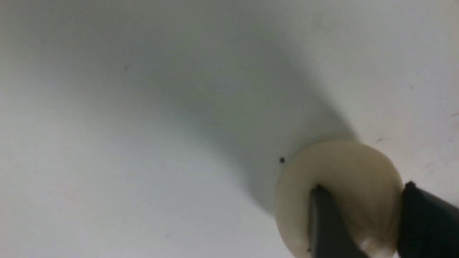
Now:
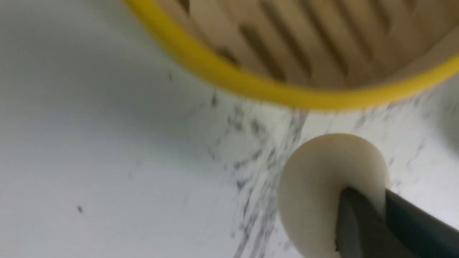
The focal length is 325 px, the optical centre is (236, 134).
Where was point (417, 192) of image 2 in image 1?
out of view
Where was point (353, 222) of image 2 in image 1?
on the gripper
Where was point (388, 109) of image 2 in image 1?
out of view
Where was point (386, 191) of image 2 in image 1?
on the gripper
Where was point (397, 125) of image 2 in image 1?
out of view
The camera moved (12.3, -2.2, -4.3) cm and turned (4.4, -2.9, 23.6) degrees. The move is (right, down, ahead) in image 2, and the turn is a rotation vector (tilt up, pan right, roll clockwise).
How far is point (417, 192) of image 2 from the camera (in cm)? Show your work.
Match in image 1: out of view, so can't triangulate
Depth ≈ 20.7 cm
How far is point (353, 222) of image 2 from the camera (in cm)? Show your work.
Match in image 1: it moves with the camera, so can't triangulate
Depth ≈ 9.1 cm
